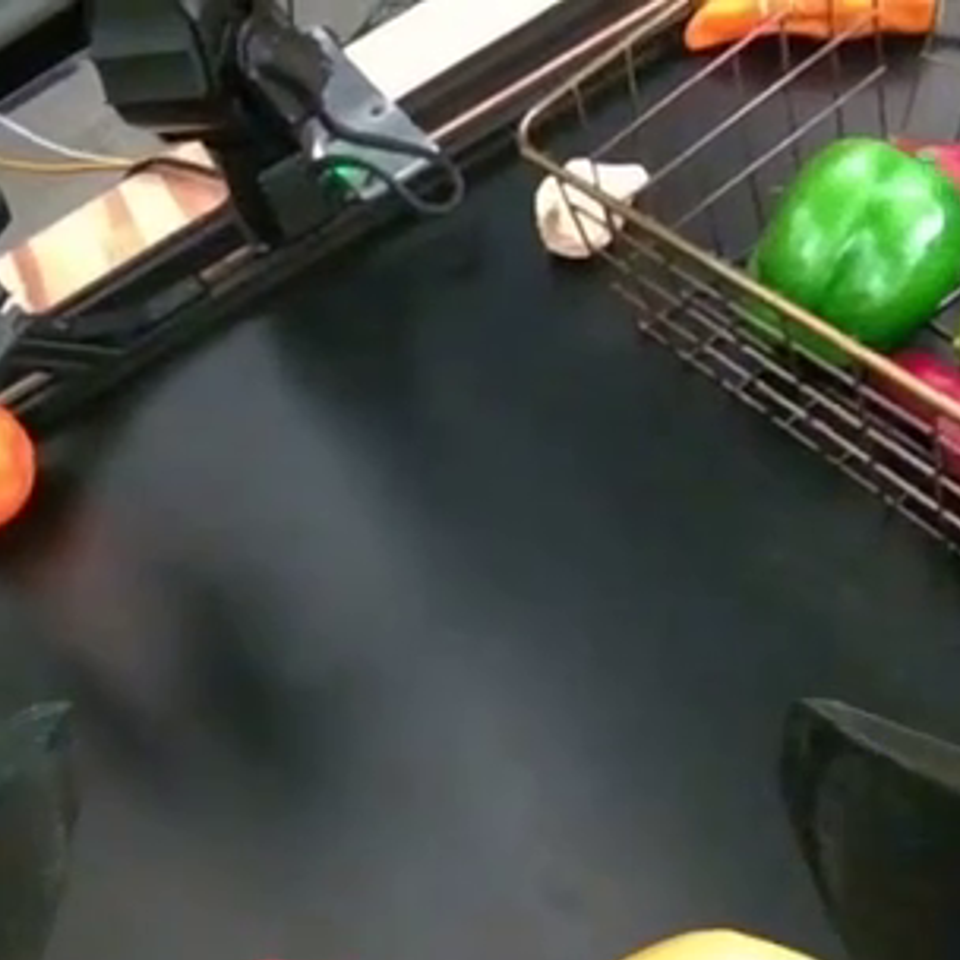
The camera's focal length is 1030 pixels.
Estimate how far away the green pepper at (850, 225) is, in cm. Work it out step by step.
Physical size ≈ 7.3 cm
Endpoints: (787, 190), (955, 285)
Apparent size = √((955 − 787)² + (285 − 190)²) = 193 px
Depth = focal length × physical size / apparent size = 1030 × 7.3 / 193 = 39.0 cm
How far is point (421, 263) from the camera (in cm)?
56.1
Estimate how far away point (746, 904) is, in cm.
34.3
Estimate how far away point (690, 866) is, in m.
0.355
